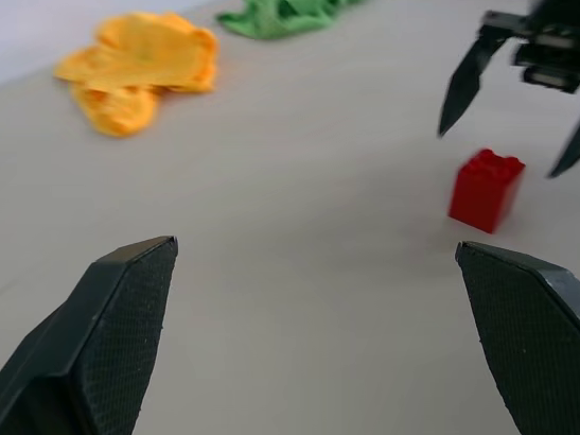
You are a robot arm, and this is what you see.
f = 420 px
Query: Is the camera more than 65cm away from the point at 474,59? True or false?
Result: false
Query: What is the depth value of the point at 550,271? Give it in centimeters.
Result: 7cm from the camera.
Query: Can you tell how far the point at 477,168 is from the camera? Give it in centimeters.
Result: About 25cm from the camera.
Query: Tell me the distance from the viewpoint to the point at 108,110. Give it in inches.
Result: Roughly 17in from the viewpoint.
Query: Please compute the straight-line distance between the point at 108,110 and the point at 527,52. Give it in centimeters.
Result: Somewhere around 38cm.
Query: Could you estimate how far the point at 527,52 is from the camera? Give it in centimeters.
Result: That's 26cm.
